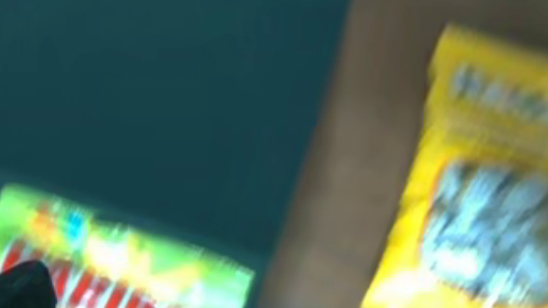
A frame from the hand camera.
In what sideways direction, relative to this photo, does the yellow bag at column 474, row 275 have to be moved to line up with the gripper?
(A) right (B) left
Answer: B
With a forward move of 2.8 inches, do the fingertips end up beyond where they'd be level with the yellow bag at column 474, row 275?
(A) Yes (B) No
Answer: B
